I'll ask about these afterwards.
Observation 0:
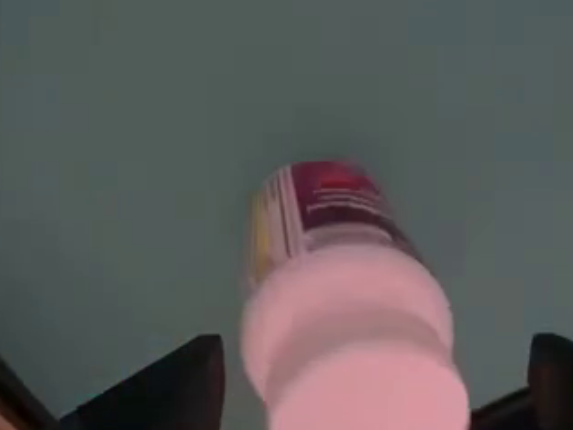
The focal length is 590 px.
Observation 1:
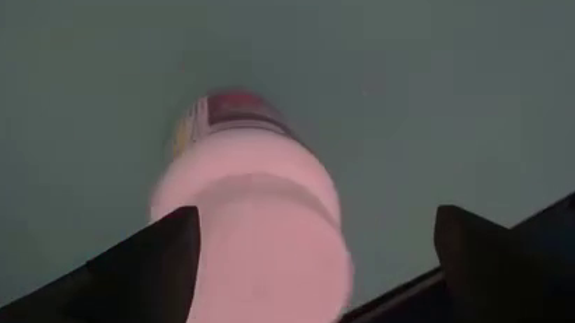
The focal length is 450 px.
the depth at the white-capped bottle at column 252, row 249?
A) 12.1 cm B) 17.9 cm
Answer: A) 12.1 cm
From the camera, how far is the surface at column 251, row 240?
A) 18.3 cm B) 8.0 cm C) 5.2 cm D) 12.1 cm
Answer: D) 12.1 cm
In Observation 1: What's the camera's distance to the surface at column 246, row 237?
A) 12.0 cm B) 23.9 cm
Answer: A) 12.0 cm
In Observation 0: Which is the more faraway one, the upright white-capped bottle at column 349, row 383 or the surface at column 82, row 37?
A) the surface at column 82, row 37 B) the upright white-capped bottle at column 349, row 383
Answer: A) the surface at column 82, row 37
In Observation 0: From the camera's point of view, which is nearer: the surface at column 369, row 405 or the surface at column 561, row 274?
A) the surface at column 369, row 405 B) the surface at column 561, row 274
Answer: A) the surface at column 369, row 405
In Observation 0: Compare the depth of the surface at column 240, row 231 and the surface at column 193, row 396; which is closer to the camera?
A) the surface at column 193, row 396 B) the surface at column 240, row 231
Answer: A) the surface at column 193, row 396
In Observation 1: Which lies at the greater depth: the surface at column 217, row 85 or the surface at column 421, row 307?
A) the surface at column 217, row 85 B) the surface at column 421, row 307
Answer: B) the surface at column 421, row 307
